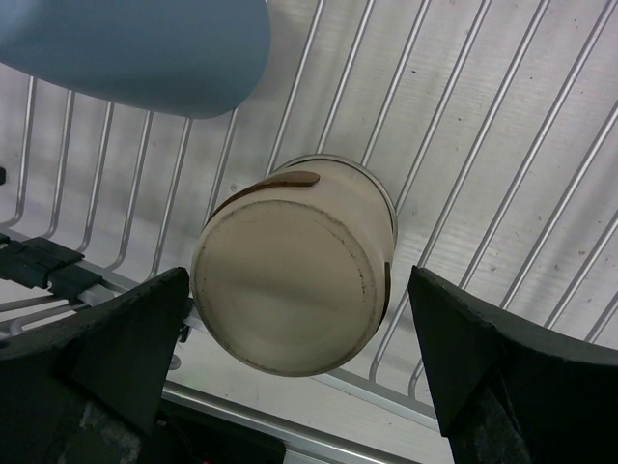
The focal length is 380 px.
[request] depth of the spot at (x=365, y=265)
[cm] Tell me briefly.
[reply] It's roughly 11.4 cm from the lens.
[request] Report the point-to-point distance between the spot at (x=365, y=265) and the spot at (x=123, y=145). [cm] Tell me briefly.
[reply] Estimated: 21.7 cm.
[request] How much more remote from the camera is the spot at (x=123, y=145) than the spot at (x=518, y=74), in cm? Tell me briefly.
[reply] Around 5.1 cm, I think.
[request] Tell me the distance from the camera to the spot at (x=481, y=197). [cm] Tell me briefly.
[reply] Depth: 22.6 cm.
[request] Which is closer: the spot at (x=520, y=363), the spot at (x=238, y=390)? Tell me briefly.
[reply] It's the spot at (x=520, y=363).
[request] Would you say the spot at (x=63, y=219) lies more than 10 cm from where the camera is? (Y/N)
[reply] Y
